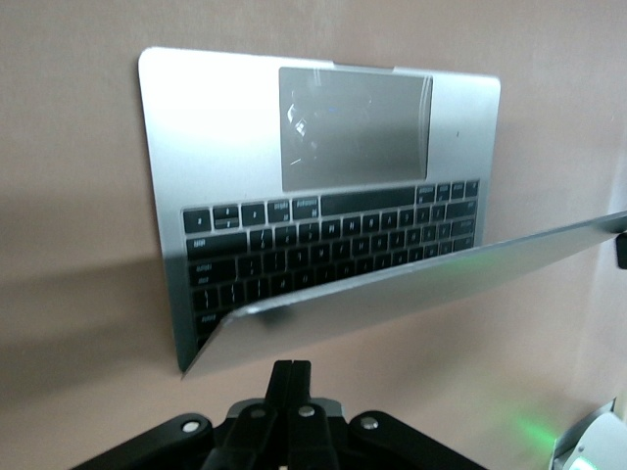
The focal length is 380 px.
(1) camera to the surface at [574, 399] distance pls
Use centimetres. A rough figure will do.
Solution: Depth: 61 cm.
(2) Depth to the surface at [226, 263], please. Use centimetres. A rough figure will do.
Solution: About 26 cm from the camera.
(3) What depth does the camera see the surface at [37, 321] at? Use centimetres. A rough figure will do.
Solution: 22 cm.
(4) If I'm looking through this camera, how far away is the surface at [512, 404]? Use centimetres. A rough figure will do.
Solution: Around 51 cm.
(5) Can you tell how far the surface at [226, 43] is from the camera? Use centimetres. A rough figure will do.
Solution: It's about 23 cm away.
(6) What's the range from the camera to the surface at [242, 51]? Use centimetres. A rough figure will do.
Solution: I'd say 24 cm.
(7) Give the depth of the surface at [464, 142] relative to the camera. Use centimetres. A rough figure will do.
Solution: Estimated at 34 cm.
